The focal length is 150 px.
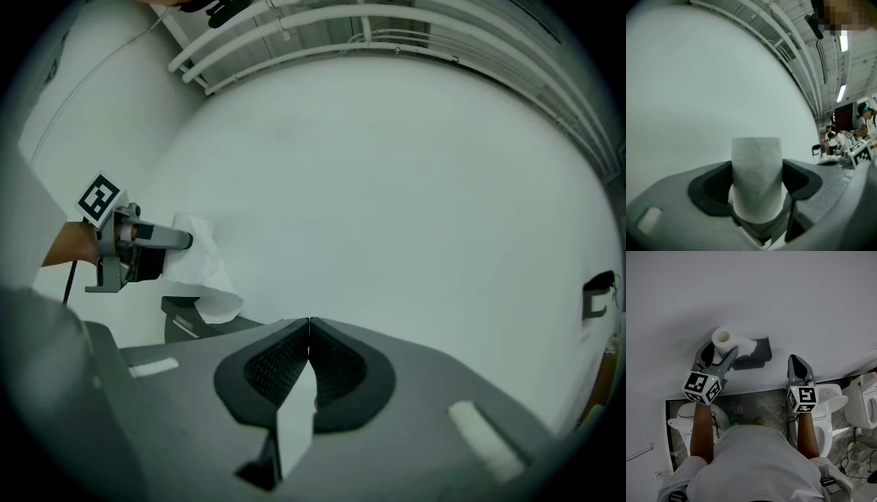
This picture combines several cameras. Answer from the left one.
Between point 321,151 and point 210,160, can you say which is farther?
point 210,160

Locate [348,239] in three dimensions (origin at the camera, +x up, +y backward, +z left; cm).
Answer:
(1.4, -24.8, -6.2)

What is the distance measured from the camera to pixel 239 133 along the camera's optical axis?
1.396 ft

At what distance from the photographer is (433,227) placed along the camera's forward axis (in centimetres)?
21.6

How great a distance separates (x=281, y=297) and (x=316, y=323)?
17.1 centimetres

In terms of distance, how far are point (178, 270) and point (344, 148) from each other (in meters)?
0.399

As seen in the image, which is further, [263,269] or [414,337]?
[263,269]

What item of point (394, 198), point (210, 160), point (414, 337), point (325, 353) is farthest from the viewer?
point (210, 160)

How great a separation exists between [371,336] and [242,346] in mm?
69

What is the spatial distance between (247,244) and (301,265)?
129 mm

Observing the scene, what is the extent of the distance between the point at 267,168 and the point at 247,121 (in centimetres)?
34.3

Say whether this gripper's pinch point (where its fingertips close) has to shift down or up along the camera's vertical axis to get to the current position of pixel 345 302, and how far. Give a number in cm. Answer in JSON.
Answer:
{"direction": "down", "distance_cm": 3.4}

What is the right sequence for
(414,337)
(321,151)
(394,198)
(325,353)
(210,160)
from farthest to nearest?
(210,160) > (321,151) > (394,198) > (414,337) > (325,353)

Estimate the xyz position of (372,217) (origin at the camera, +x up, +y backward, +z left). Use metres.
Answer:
(0.052, -0.246, -0.105)

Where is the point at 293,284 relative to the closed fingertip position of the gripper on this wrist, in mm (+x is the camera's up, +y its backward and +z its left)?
(-11, -144, 25)

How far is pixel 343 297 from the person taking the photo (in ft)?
0.749

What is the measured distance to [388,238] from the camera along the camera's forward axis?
0.231m

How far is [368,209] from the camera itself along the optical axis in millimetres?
251

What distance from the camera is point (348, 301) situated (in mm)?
225

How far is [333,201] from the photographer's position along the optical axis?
0.892ft

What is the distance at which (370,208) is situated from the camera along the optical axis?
25.1 cm

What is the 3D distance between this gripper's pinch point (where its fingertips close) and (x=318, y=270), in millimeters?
143

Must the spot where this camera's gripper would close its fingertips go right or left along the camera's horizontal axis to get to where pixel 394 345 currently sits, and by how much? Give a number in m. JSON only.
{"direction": "right", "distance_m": 0.049}

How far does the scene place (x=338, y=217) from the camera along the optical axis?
261 millimetres

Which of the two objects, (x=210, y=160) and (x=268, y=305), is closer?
(x=268, y=305)

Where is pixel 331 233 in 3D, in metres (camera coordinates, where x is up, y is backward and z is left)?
(0.025, -0.257, -0.033)

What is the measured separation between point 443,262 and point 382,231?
0.119 meters
